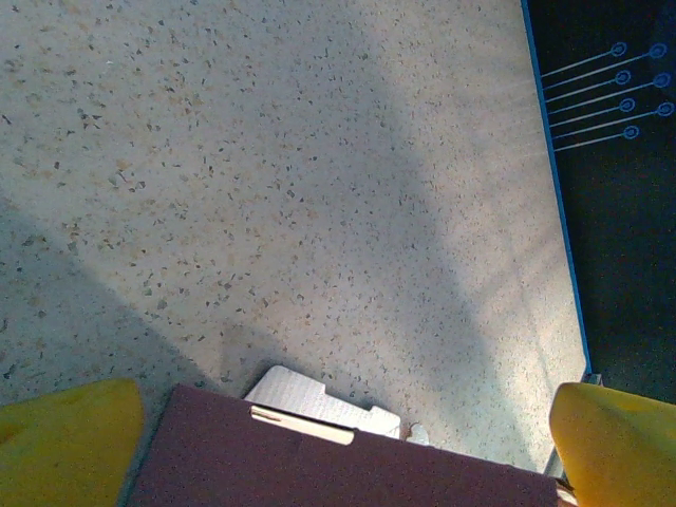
Which is further into the scene, the spot at x=57, y=224 or the pink wall near x=338, y=471? Answer in a sentence.
Answer: Comparing the spot at x=57, y=224 with the pink wall near x=338, y=471, the object at greater depth is the spot at x=57, y=224.
From where this photo was taken, how far away is the spot at x=91, y=346, in inches? Answer in a sentence.
Answer: In camera coordinates, the spot at x=91, y=346 has a depth of 5.3 inches.
How far into the scene is the spot at x=168, y=304, counting from the camera, in inches? Answer in a sentence.
Answer: In camera coordinates, the spot at x=168, y=304 has a depth of 6.1 inches.
Which has the larger depth value, the spot at x=514, y=22 or the spot at x=411, y=185? Answer in a sentence.
Answer: Looking at the spot at x=514, y=22 and the spot at x=411, y=185, the one further back is the spot at x=514, y=22.
What's the as-the-crow-flies distance from the spot at x=331, y=111 to the pink wall near x=338, y=471, in inches? Answer in a sentence.
Answer: The direct distance between the spot at x=331, y=111 and the pink wall near x=338, y=471 works out to 7.5 inches.
Which has the lower depth value, the spot at x=393, y=139 or the spot at x=331, y=111? Answer in a sentence.
Answer: Of the two, the spot at x=393, y=139 and the spot at x=331, y=111, the one nearest the camera is the spot at x=331, y=111.
Report the point-to-point distance between the spot at x=91, y=346 and the spot at x=411, y=185. In inches, please. Answer in a sentence.
Answer: Measured point to point, the spot at x=91, y=346 and the spot at x=411, y=185 are 8.7 inches apart.
